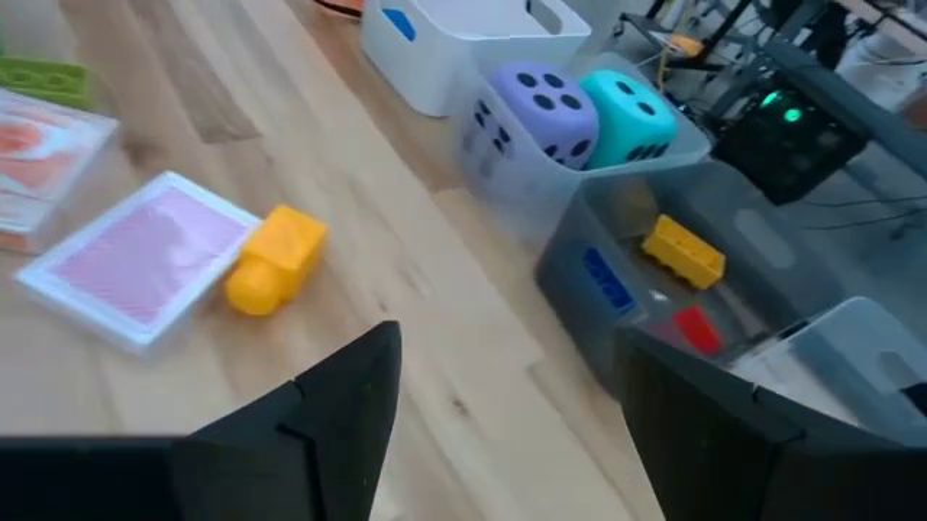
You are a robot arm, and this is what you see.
Input: For a person standing opposite the camera and facing it, which side of the lime green brick @ (52, 81) is the purple die @ (545, 99) on from their point of view, left or right?
Output: Left.
Input: If the purple die @ (545, 99) started tipping sideways toward the lime green brick @ (52, 81), which side of the purple die @ (545, 99), right or left as the camera sees it, would need a brace?
Output: Left.
Input: If you stood opposite the camera facing the lens, which side is the orange-backed card box @ (55, 136) on, left or right?
Output: Right.
Input: Suppose two grippers wait at opposite side edges of the image. Which one, right or left, has the shorter reach to the cyan die @ (639, 129)?
Output: Right.
